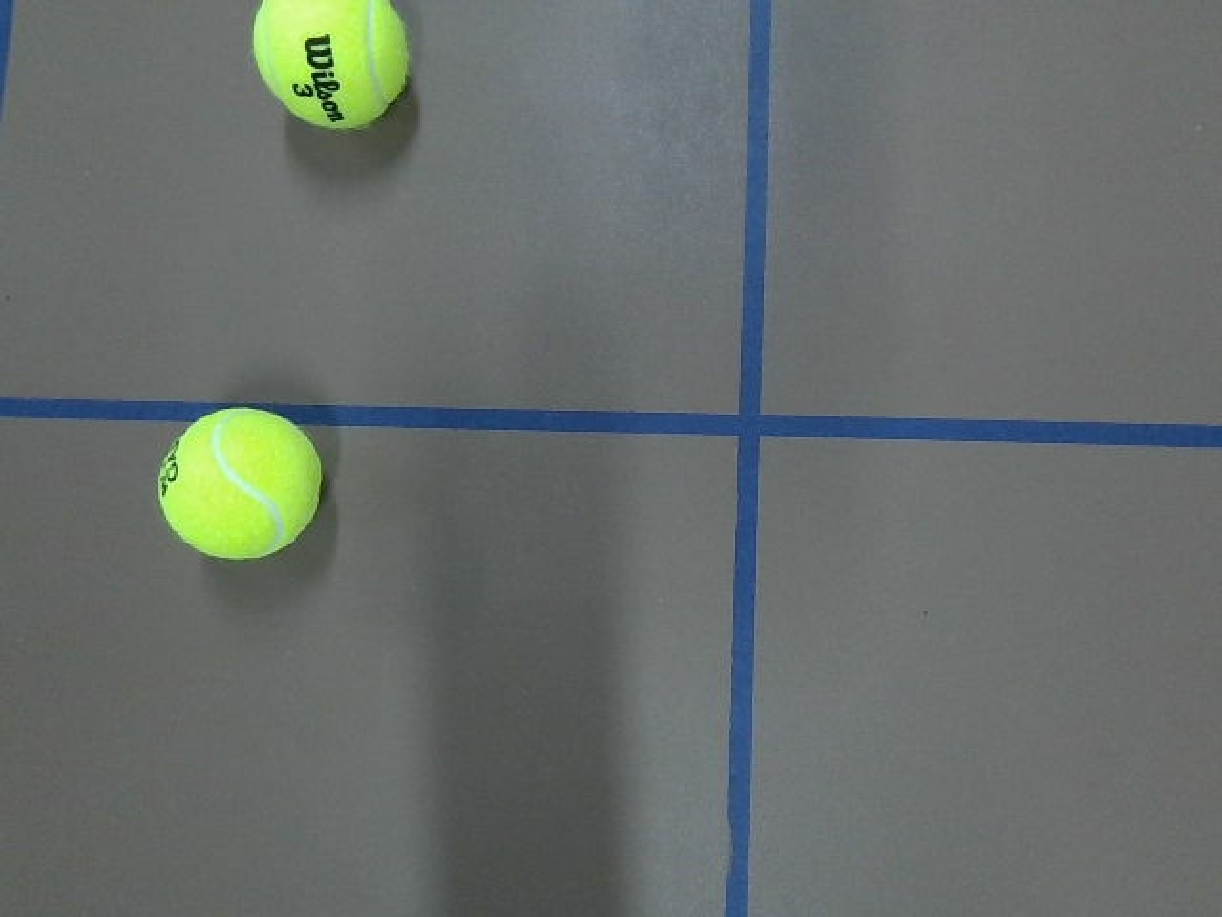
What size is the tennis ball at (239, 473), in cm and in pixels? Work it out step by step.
True span ≈ 6.6 cm
Edges: (239, 407), (239, 558)
Apparent span = 558 - 407 = 151 px
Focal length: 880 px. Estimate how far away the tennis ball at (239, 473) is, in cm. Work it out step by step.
Distance = focal length · true span / apparent span = 880 · 6.6 / 151 = 38.5 cm
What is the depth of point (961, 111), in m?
0.417
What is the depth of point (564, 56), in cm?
43.7
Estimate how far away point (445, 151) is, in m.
0.438
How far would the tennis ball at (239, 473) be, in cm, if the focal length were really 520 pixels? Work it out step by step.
Distance = focal length · true span / apparent span = 520 · 6.6 / 151 = 22.7 cm
